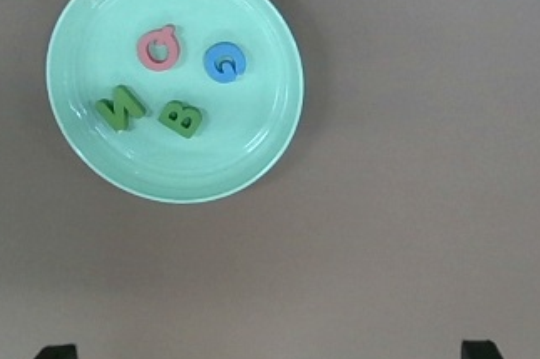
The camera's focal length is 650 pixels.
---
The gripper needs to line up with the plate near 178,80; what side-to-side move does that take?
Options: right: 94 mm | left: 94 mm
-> left: 94 mm
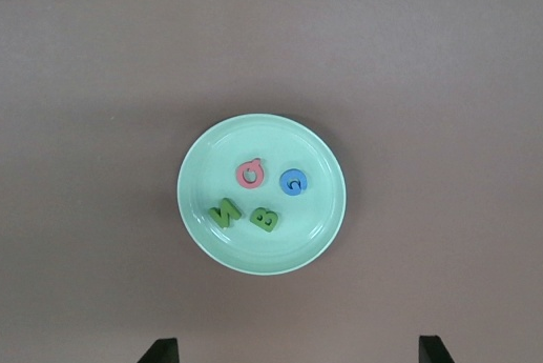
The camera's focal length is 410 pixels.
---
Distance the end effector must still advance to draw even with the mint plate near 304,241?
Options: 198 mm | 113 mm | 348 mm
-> 348 mm
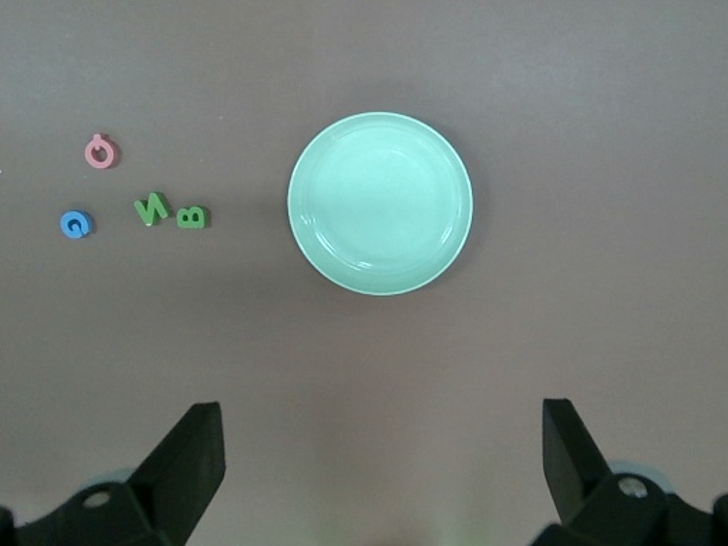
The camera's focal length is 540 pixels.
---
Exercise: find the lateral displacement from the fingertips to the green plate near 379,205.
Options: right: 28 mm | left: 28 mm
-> left: 28 mm
